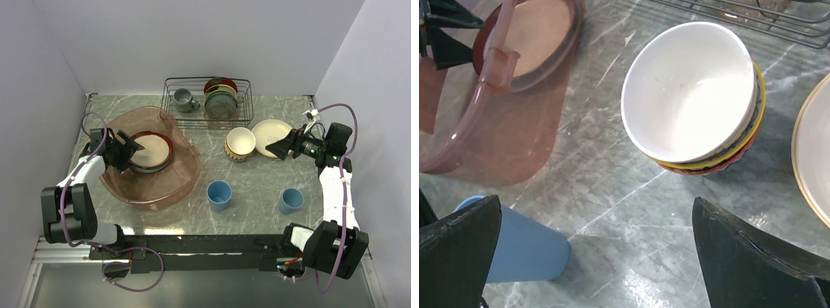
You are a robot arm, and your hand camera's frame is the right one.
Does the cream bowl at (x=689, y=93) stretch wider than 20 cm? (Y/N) N
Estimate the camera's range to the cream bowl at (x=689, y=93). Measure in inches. I'd say 12.5 in.
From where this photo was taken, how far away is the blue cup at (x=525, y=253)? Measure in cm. 35.4 cm, roughly.
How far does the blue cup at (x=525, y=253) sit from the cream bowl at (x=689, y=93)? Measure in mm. Roughly 225 mm.
